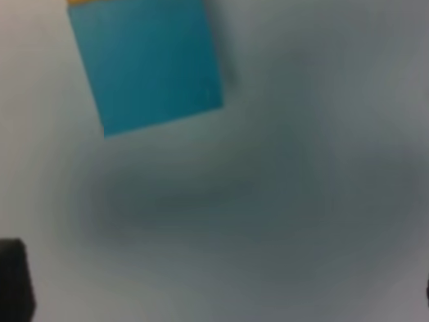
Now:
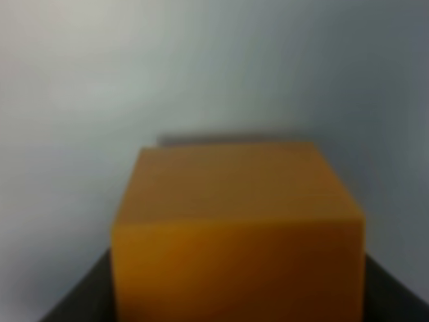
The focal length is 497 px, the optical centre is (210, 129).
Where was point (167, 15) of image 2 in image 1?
out of view
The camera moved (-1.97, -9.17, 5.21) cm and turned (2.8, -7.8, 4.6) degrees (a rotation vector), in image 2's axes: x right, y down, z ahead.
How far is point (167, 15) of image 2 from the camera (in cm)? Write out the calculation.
Match in image 1: out of view, so can't triangulate
Estimated depth: about 12.1 cm
